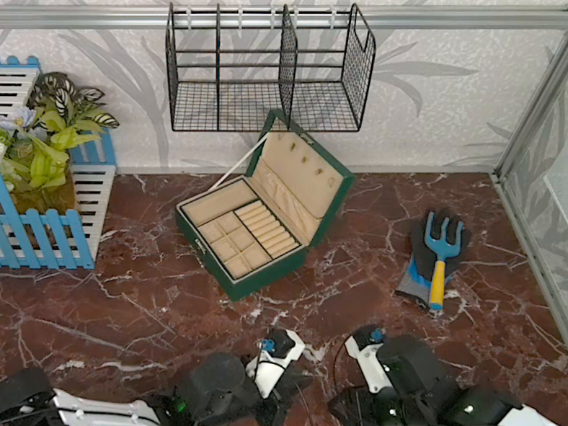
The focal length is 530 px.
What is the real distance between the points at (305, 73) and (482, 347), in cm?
62.3
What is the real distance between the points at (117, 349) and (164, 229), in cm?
28.1
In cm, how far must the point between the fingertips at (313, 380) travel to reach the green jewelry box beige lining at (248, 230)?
34.7
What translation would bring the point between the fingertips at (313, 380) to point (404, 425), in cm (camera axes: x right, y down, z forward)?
10.4, 2.9, -9.9
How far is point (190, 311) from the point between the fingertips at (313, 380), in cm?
28.9
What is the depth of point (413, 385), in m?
0.66
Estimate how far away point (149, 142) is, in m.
1.22
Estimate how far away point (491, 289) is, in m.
1.04
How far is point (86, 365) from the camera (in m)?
0.93
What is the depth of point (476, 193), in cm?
119.6
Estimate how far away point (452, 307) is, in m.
1.00
